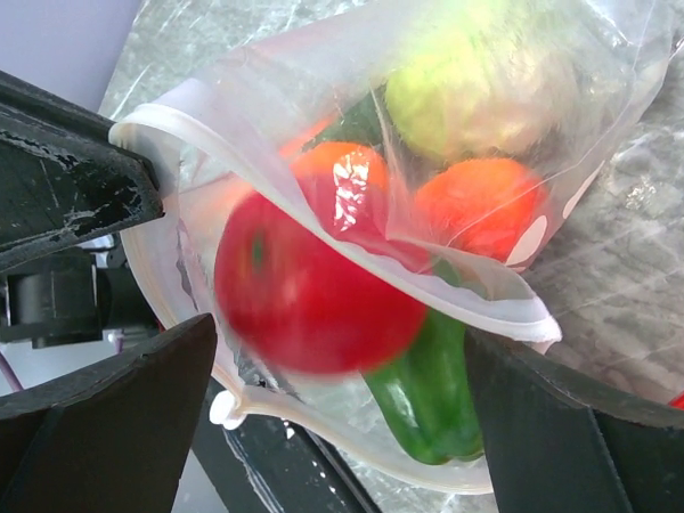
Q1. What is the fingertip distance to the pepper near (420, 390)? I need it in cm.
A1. 5.7 centimetres.

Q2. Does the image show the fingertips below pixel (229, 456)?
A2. No.

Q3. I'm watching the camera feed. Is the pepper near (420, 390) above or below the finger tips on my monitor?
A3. Below.

